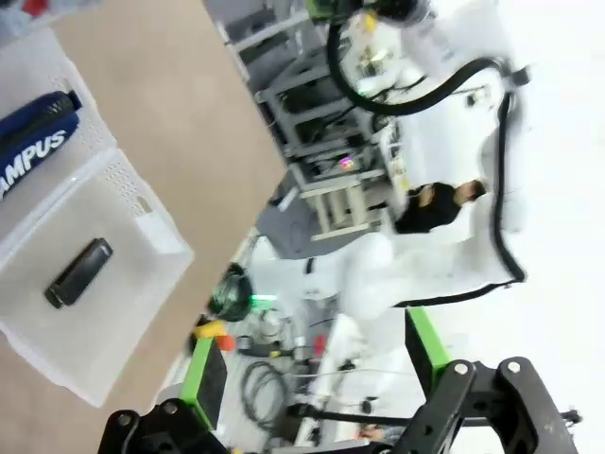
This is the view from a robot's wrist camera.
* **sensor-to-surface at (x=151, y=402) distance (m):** 0.49
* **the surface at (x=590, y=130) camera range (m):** 2.32
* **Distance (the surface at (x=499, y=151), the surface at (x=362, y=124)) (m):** 1.88
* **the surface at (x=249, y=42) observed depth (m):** 2.07
